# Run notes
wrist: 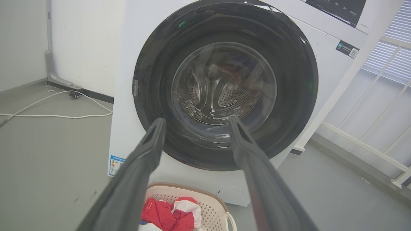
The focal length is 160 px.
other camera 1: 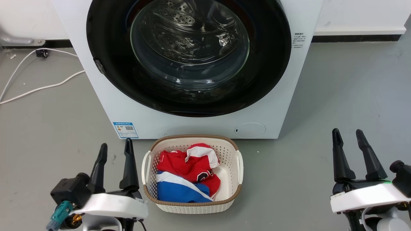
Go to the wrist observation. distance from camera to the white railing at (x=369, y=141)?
Around 54.5 inches
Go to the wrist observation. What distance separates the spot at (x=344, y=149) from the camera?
Around 59.6 inches
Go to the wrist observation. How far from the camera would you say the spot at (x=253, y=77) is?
Around 17.9 inches
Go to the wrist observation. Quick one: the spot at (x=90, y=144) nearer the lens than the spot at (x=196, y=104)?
No
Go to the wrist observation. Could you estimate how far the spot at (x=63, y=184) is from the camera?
Around 21.7 inches
